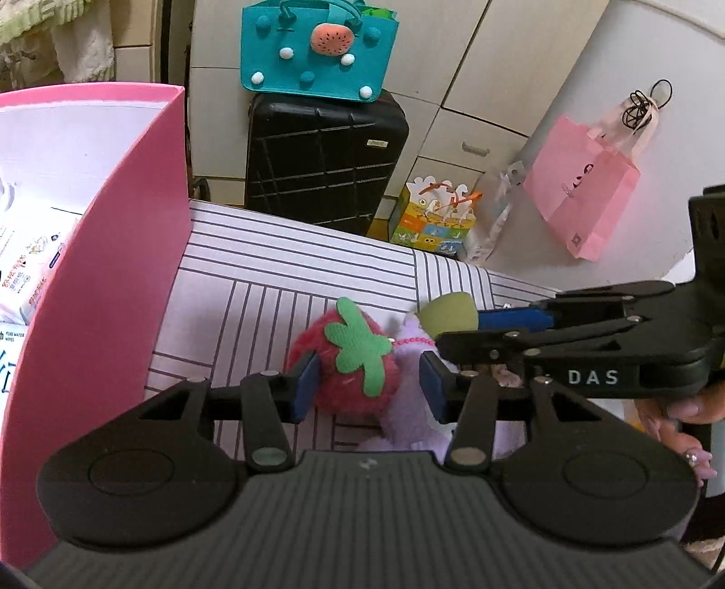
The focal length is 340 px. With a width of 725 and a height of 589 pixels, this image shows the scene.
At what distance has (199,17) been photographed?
546 millimetres

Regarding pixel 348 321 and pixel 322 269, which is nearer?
pixel 348 321

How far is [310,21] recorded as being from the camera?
0.482m

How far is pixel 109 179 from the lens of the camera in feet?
0.285

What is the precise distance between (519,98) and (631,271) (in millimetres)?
596

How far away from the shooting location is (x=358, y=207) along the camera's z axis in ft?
2.814

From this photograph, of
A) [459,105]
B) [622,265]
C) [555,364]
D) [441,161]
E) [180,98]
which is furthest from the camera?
[441,161]

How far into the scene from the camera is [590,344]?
0.110 meters

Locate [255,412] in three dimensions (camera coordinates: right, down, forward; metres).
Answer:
(-0.029, 0.035, 0.080)

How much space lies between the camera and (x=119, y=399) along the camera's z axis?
0.113 meters

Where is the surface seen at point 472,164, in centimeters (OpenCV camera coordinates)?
(35.5, -38.3, 104.3)

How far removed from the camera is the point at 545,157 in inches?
30.71

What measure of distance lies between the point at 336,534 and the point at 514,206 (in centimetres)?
111.1

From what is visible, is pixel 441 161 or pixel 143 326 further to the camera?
pixel 441 161

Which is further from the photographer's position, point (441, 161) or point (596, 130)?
point (441, 161)

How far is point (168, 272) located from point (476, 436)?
0.601 ft

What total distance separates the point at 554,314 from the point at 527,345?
0.070 metres

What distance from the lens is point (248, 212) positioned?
0.241 meters

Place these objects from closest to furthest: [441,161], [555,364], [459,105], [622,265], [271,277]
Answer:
[555,364]
[271,277]
[622,265]
[459,105]
[441,161]

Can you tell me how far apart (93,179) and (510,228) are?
1083 mm

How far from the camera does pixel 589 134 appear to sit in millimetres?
646

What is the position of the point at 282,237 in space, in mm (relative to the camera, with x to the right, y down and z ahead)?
(-60, -30, 237)

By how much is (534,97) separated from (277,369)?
41.16 inches
